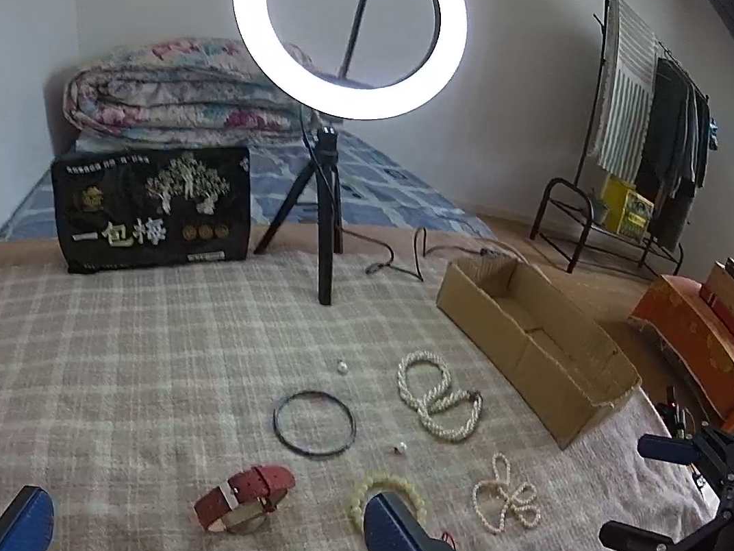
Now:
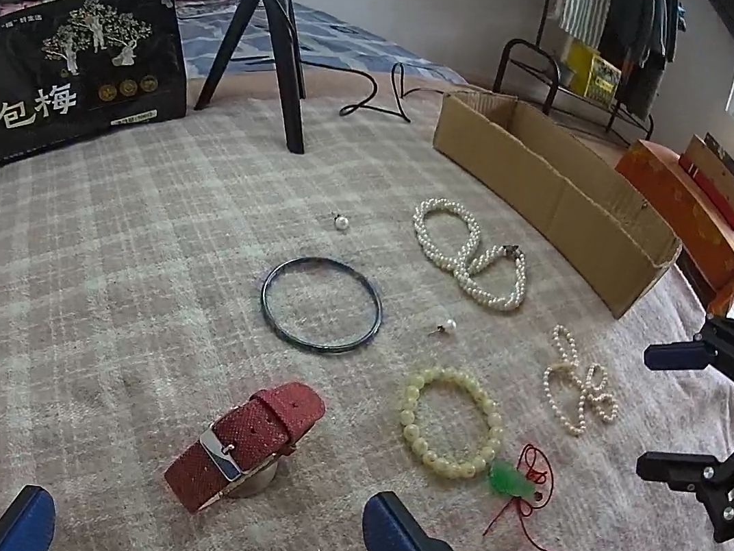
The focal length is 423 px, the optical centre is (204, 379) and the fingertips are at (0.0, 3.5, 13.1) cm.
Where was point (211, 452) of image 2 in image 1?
[224, 492]
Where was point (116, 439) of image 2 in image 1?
[164, 485]
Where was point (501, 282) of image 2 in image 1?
[458, 418]
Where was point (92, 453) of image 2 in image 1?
[147, 491]
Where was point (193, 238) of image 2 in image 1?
[236, 365]
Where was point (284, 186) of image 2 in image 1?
[307, 333]
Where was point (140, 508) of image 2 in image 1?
[172, 527]
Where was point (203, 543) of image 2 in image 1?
out of view
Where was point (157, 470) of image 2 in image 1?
[188, 507]
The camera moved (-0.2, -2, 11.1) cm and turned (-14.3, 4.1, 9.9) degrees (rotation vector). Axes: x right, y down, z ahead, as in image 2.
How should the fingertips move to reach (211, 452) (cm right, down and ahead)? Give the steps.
Match in image 1: (224, 492)
Lens distortion: small
Corrected for the turn = (224, 492) rotated by (14.3, -4.1, -9.9) degrees = (203, 382)
Disparity in y = 382 - 452 = -70 px
Pixels from centre = 382 - 379 = 3 px
Depth = (focal length * move down - pixels from centre * move ahead) / disparity = (423 * (-2) - 3 * 11.1) / (-70) = (-846 - 33.3) / (-70) = -879.3 / (-70) = 12.6 cm
Right of the camera = (x - centre x) * depth / focal length = (211 - 204) * 12.6 / 423 = 0.2 cm
Down from the camera = (y - centre y) * depth / focal length = (452 - 379) * 12.6 / 423 = 2.2 cm
From the fingertips = (right, down, depth) - fingertips = (0.2, 2.2, 12.6) - (0.0, 3.5, 13.1) = (0.2, -1.3, -0.5) cm
If I closed now, would that point be between the fingertips? maybe
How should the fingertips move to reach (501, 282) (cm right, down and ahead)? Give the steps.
Match in image 1: (458, 418)
Lens distortion: too large to triangulate
Estimated depth: about 23.2 cm
Right of the camera: about 20.4 cm
Down from the camera: about -6.6 cm
From the fingertips = (right, down, depth) - fingertips = (20.4, -6.6, 23.2) - (0.0, 3.5, 13.1) = (20.4, -10.1, 10.1) cm
If I closed now, would that point be between the fingertips? no
